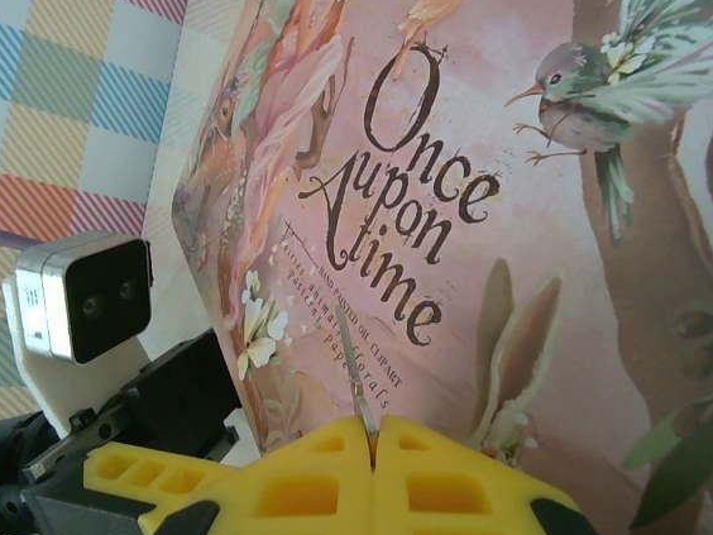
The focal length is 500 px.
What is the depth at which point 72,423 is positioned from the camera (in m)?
0.194

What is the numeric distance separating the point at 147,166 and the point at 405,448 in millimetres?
718

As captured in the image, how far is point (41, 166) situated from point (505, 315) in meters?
0.703

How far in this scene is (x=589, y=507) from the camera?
7.4 centimetres

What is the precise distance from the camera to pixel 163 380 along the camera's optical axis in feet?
0.707

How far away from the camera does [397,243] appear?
0.382 feet

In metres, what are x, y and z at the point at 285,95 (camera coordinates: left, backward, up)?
(0.025, -0.174, 0.061)

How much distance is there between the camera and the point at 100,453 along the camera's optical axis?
0.526 feet

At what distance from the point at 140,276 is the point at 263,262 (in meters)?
0.072

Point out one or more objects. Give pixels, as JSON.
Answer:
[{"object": "key", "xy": [365, 406]}]

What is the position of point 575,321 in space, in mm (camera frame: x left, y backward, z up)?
(-35, -79, -9)

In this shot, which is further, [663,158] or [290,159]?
[290,159]

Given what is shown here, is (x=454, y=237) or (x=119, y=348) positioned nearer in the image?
(x=454, y=237)

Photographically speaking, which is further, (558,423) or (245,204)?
(245,204)

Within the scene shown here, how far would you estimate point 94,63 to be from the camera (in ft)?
2.141

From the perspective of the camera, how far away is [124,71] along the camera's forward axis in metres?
0.675

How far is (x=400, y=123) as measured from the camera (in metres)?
0.121

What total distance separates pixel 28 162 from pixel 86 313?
0.558m
